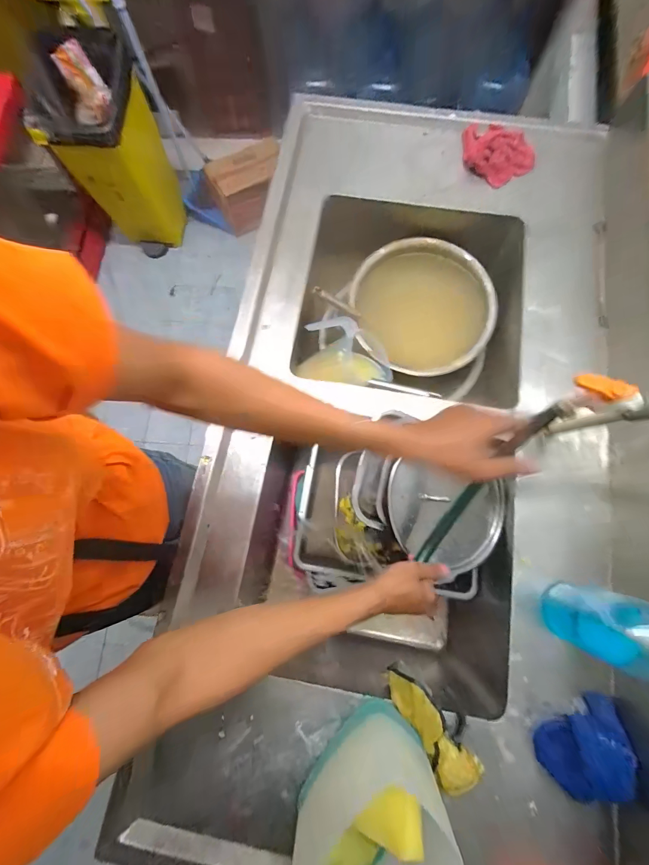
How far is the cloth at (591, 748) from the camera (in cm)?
49.1
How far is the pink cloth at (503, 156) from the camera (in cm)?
80.4
